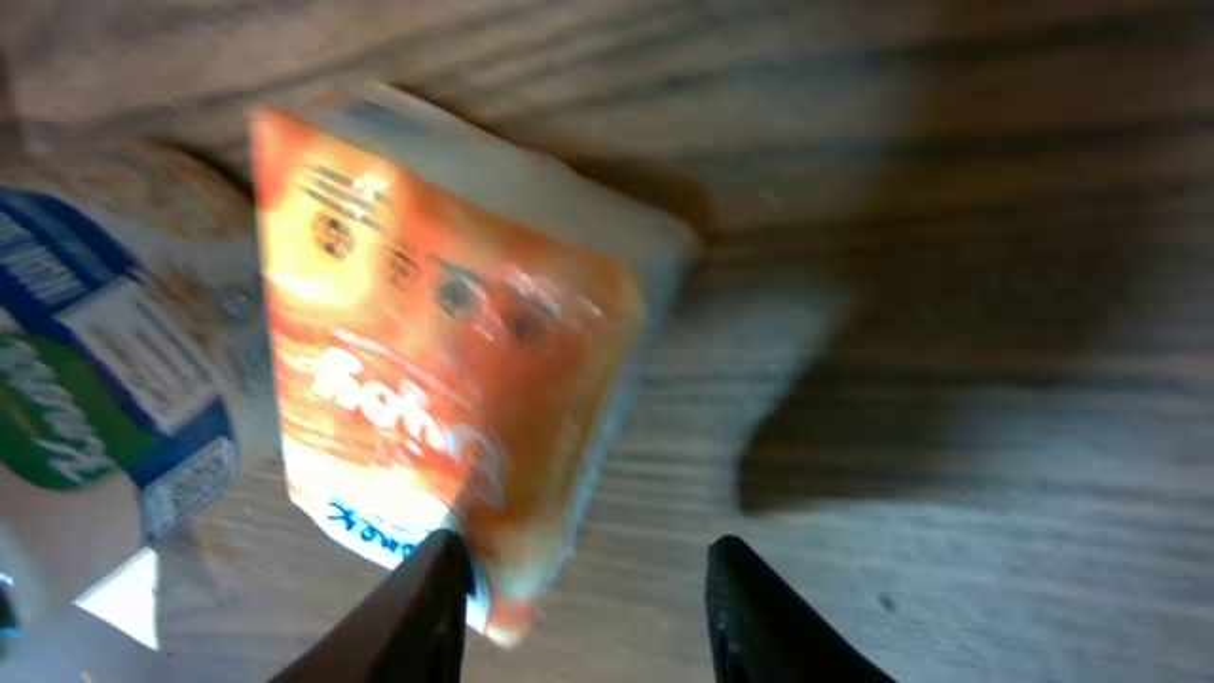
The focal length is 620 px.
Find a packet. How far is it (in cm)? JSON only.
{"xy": [475, 276], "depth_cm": 7.7}
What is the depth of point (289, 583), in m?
0.192
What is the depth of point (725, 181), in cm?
7.8
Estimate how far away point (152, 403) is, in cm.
9.0
